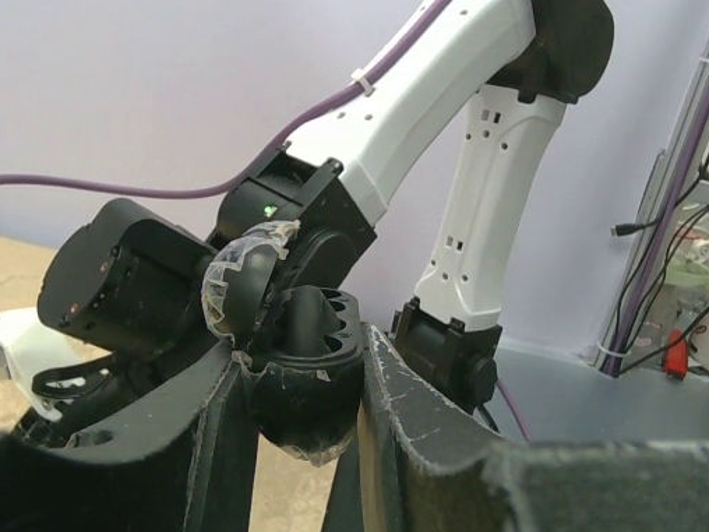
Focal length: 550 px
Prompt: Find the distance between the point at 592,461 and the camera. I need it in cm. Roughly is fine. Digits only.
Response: 3

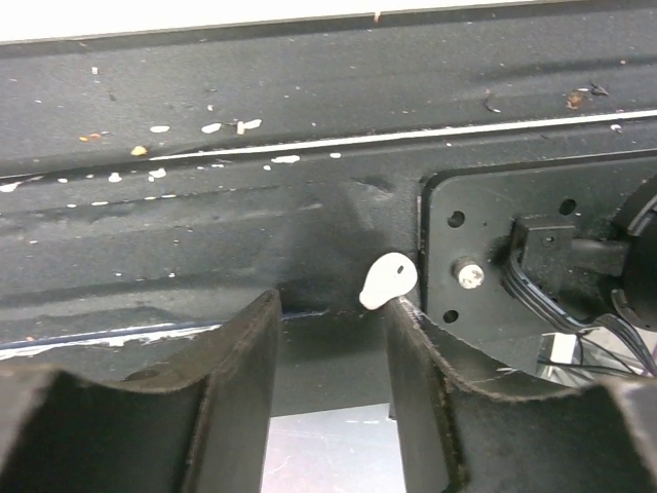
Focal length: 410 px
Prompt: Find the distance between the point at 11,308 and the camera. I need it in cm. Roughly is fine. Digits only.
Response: 15

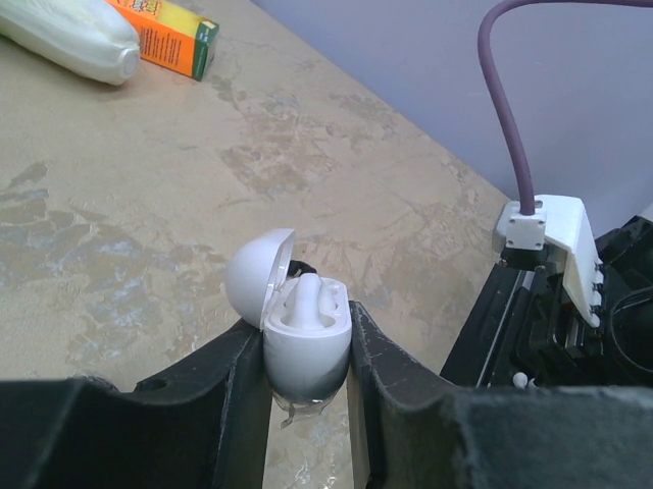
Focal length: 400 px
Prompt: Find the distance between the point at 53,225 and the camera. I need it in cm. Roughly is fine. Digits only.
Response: 27

